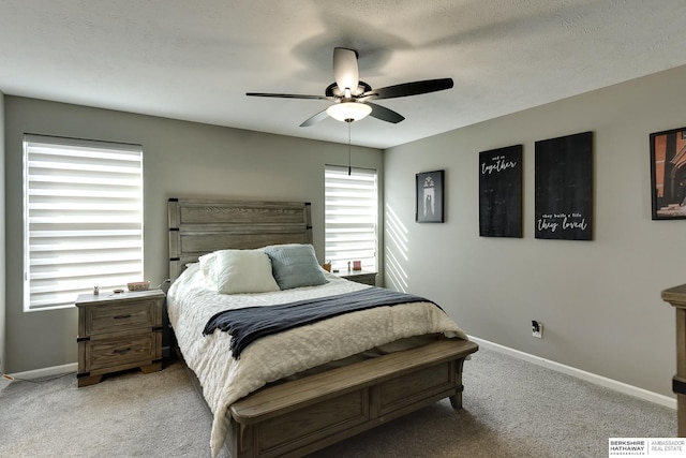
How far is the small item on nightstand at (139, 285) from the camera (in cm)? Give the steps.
Edge pixels: (127, 287), (150, 284)
Actual size ~ 21.6 cm
Size in pixels = sqrt((150 - 127)**2 + (287 - 284)**2) = 23 px
Focal length ~ 350 px
Depth = focal length * actual size / size in pixels = 350 * 21.6 / 23 = 328.7 cm
